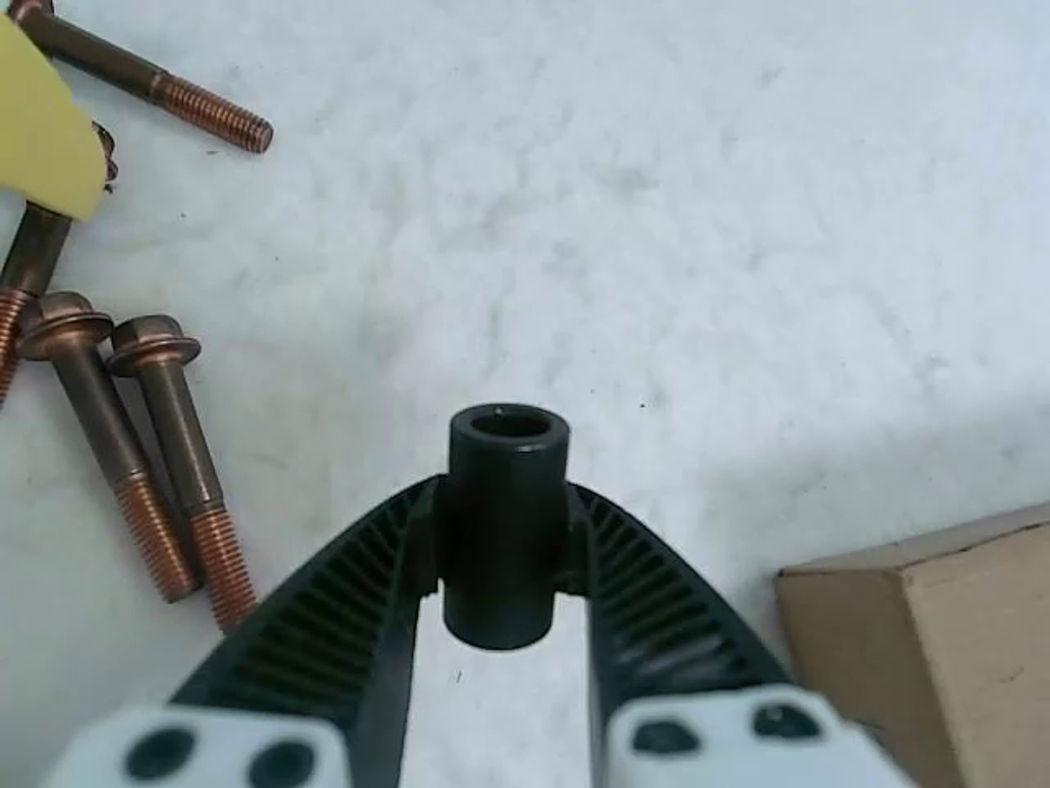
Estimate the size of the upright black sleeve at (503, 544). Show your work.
Real size ≈ 4.2 cm
Edges: (503, 404), (503, 649)
Size in the image = 649 − 404 = 245 px
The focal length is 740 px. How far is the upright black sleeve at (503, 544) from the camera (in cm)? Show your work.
Depth = focal length × real size / size in the image = 740 × 4.2 / 245 = 12.7 cm
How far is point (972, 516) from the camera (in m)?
0.21
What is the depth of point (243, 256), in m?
0.20
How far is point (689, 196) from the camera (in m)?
0.22
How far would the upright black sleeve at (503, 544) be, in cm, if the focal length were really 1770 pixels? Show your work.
Depth = focal length × real size / size in the image = 1770 × 4.2 / 245 = 30.3 cm
